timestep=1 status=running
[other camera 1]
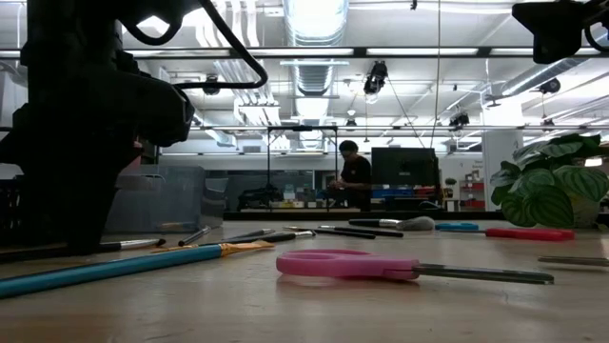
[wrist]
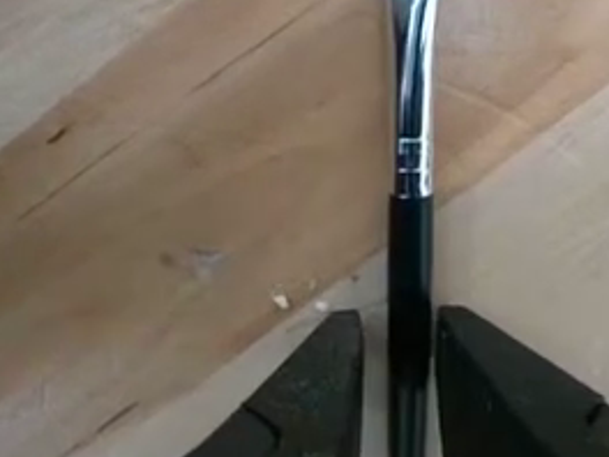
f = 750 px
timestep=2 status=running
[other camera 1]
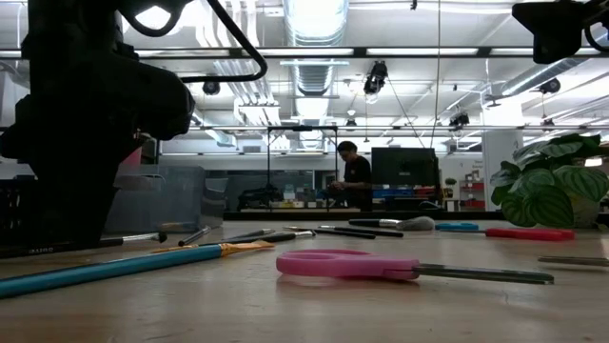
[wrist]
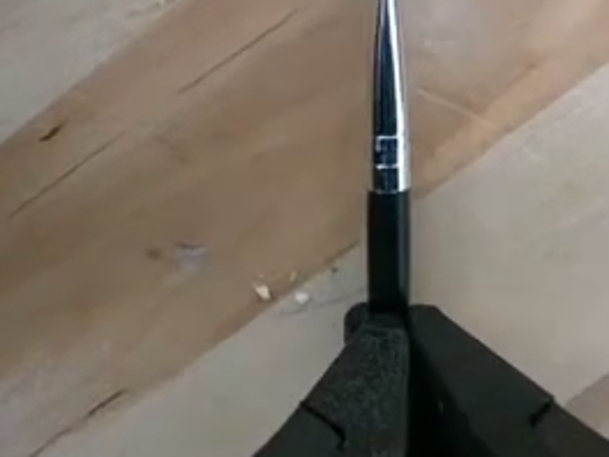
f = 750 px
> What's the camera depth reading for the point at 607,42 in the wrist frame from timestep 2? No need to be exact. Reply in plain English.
Along the camera's viewing axis, the point at 607,42 in the wrist frame from timestep 2 is 10 cm out.
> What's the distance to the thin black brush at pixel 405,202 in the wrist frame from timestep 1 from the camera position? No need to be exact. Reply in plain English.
The depth of the thin black brush at pixel 405,202 in the wrist frame from timestep 1 is 10 cm.
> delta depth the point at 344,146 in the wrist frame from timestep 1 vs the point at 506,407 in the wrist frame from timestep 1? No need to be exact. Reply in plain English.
Relative to the camera, the point at 344,146 in the wrist frame from timestep 1 is deeper than the point at 506,407 in the wrist frame from timestep 1 by 3 cm.
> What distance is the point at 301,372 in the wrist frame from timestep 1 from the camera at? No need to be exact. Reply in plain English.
Seen from the camera, the point at 301,372 in the wrist frame from timestep 1 lies at a depth of 8 cm.
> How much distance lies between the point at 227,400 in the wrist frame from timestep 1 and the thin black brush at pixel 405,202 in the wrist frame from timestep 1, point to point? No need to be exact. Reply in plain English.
The actual distance between the point at 227,400 in the wrist frame from timestep 1 and the thin black brush at pixel 405,202 in the wrist frame from timestep 1 is close to 4 cm.
